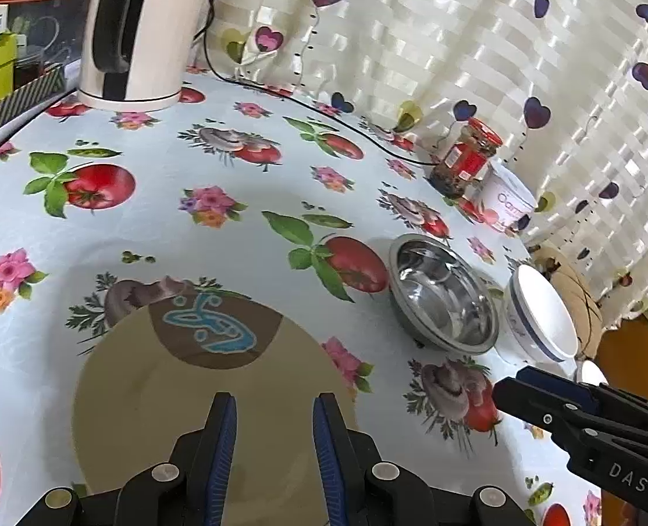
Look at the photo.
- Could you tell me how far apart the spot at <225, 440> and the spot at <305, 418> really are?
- 10.4 cm.
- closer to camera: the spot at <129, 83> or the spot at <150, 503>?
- The spot at <150, 503>.
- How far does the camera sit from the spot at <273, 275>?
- 28.0 cm.
